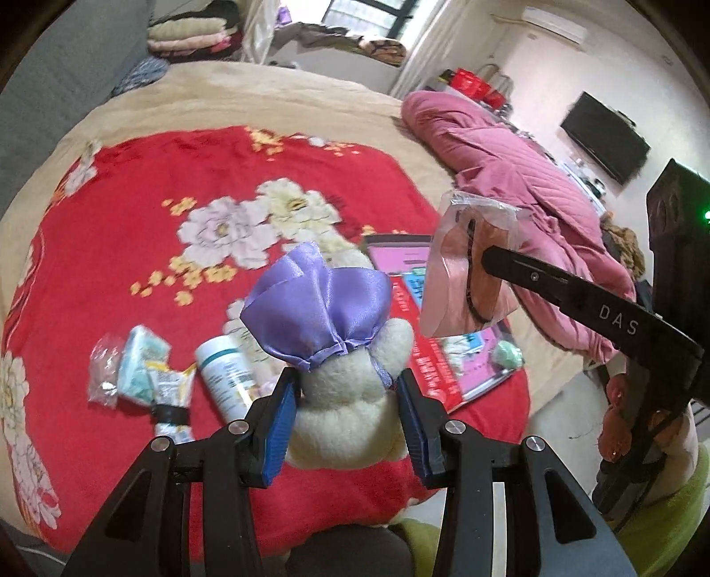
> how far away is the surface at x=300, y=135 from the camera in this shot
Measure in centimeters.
59.9 centimeters
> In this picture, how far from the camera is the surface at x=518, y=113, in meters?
1.896 meters
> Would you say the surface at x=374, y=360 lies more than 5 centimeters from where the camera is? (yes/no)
Yes
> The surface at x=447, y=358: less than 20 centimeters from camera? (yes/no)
No
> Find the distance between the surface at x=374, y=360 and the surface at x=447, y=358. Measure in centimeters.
22.8 centimeters
